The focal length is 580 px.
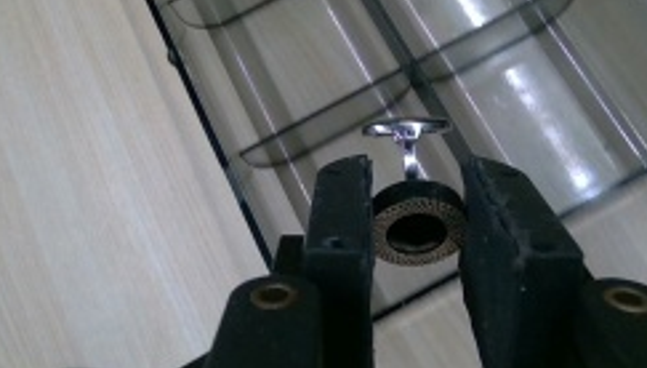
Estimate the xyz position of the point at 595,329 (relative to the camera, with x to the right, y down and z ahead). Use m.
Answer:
(0.030, 0.016, 0.062)

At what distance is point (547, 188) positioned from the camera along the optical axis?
18.3cm

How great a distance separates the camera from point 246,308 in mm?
68

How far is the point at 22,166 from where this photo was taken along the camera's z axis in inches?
8.40

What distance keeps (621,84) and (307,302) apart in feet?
0.532

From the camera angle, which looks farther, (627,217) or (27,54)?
(27,54)

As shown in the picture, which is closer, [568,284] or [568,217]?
[568,284]

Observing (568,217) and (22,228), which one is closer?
(568,217)

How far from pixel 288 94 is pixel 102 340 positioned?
4.00 inches

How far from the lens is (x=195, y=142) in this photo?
20.5 centimetres

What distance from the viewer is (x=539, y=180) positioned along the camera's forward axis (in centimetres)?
18.3

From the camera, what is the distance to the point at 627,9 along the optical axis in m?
0.191

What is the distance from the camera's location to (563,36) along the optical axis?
192mm

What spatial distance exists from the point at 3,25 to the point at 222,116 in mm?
99

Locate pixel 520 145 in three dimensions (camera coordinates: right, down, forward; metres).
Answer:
(0.065, -0.013, 0.187)

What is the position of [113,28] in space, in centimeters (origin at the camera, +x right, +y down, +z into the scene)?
(-7.9, -5.9, 22.1)

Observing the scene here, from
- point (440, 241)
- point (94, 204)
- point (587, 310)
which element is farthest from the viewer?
point (94, 204)

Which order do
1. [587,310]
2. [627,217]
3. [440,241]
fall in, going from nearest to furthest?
[587,310] → [440,241] → [627,217]

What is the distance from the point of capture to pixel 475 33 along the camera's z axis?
0.615 ft

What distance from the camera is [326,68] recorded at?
0.665 ft

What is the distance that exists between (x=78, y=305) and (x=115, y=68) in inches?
3.35

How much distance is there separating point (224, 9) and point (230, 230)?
0.262ft

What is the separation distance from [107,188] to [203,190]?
3.5cm
